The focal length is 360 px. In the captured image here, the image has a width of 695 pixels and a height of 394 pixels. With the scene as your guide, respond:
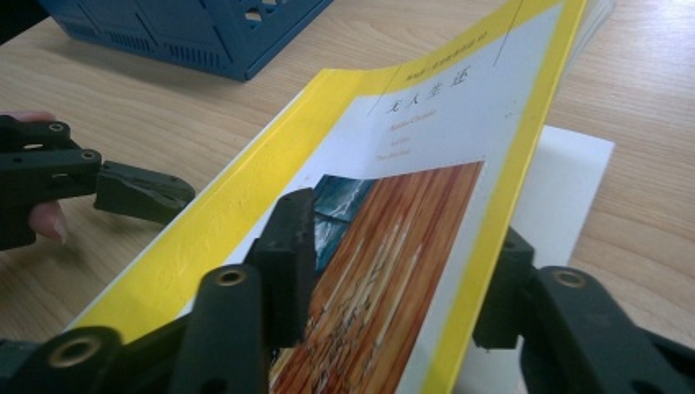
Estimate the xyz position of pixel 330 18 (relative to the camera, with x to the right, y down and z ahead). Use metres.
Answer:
(-0.013, -0.135, 0.269)

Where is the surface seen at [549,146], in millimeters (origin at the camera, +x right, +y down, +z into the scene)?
(92, -22, 160)

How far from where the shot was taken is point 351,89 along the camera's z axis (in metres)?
0.193

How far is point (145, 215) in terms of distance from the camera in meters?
0.168

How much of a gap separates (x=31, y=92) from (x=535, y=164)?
0.386m

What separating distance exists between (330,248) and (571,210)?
3.80 inches

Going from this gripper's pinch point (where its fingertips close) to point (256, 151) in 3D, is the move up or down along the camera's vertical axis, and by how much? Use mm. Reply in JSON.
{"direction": "up", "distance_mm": 29}

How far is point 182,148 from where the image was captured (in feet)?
0.699

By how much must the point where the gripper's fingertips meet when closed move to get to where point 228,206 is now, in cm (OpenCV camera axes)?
(-6.1, -0.2, 4.6)

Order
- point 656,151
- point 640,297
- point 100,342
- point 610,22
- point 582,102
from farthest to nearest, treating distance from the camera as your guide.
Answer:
1. point 610,22
2. point 582,102
3. point 656,151
4. point 640,297
5. point 100,342

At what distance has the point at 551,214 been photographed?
0.141 metres

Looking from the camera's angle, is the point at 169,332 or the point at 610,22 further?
the point at 610,22

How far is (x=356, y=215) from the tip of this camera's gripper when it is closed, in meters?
0.019

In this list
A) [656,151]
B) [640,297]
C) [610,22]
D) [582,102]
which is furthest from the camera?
[610,22]

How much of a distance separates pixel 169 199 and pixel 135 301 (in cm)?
4.7

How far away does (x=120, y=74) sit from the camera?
286 millimetres

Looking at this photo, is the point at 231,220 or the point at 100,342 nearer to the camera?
the point at 100,342

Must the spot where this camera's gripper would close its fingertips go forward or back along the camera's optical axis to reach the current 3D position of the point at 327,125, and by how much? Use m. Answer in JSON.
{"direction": "forward", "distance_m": 0.067}

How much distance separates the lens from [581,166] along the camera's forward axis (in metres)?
0.151

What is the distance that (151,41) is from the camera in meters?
0.268

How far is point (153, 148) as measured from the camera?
219mm

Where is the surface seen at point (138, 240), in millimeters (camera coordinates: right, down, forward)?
(-104, 22, 177)

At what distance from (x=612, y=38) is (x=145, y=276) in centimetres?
26.1

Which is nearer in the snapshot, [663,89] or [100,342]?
[100,342]

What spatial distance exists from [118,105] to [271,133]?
0.502ft

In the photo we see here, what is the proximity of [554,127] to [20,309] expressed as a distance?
10.40 inches

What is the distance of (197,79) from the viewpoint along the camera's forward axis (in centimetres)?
25.7
